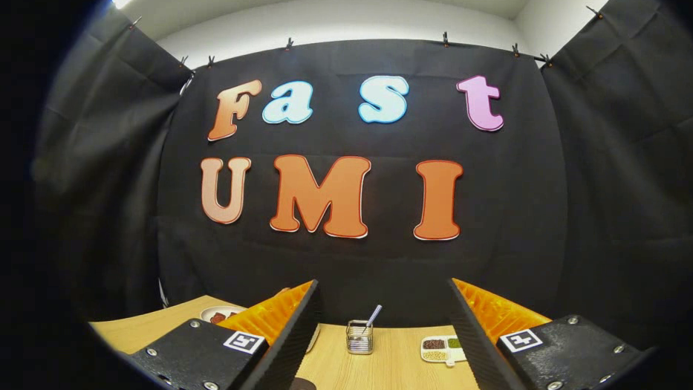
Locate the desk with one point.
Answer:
[394,383]

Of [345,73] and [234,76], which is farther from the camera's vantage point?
[234,76]

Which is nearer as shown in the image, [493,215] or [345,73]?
[493,215]

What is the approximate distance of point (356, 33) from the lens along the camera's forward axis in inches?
43.22

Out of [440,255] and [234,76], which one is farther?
[234,76]

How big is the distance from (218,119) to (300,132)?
52.7cm

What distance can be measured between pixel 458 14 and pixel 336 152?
1.476 m

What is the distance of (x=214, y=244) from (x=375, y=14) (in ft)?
5.602

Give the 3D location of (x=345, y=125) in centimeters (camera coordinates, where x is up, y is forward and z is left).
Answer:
(29.1, 86.8, 1.1)

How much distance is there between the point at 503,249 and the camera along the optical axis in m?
0.697

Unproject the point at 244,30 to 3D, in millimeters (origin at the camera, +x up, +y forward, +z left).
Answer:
(1311, 1244, 808)

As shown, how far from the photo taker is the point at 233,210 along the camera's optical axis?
930 mm

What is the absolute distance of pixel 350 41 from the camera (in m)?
0.978

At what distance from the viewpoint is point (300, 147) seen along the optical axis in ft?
2.924

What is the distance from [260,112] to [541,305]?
149.9cm

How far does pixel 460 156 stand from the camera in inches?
30.34

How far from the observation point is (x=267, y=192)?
894mm

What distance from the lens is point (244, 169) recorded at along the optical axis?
36.86 inches
